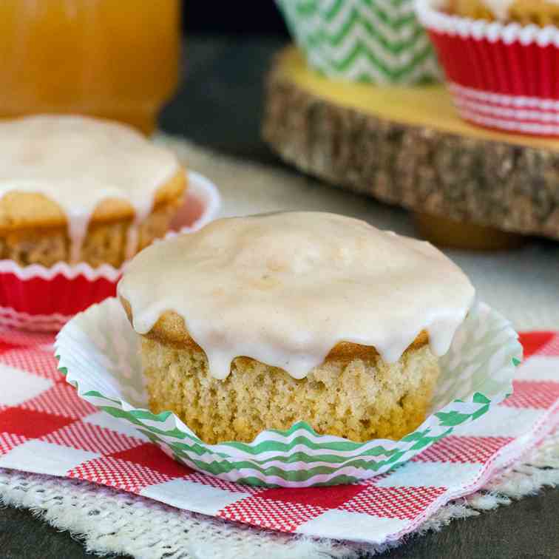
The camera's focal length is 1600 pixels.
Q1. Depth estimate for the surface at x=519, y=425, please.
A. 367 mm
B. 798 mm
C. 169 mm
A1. A.

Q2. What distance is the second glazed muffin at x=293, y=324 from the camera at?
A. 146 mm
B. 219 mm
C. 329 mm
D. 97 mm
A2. C.

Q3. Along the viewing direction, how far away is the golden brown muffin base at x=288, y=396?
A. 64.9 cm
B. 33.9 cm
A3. B.

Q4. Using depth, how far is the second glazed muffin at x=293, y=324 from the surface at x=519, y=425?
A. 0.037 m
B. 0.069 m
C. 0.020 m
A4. B.

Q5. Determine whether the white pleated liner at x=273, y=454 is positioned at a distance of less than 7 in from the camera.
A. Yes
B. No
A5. B.

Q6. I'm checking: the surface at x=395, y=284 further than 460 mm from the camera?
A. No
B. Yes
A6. A.

